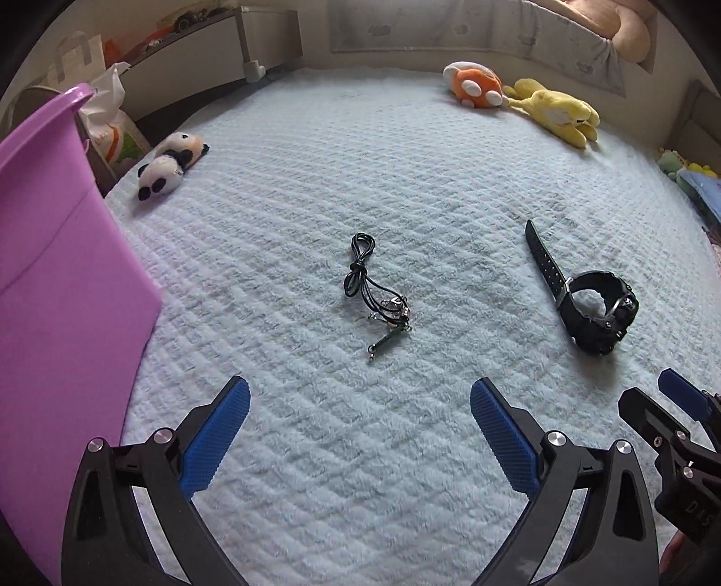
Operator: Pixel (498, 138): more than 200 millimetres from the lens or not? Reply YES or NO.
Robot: YES
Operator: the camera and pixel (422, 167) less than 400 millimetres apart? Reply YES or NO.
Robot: YES
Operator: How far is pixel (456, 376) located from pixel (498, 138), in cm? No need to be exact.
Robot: 38
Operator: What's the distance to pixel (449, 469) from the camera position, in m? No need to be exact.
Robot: 0.12
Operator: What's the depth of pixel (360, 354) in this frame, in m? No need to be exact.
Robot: 0.16
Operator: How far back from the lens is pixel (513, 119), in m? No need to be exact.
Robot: 0.40
